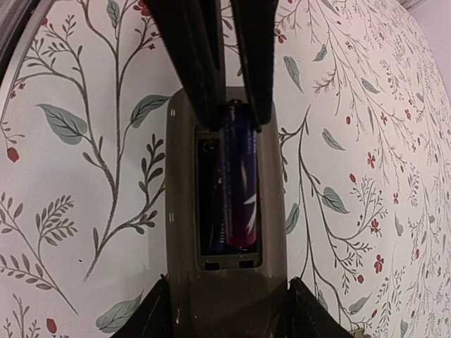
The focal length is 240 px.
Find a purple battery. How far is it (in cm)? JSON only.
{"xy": [238, 149], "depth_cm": 6.5}
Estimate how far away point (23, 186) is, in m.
0.087
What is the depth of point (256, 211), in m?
0.089
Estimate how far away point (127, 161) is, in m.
0.111
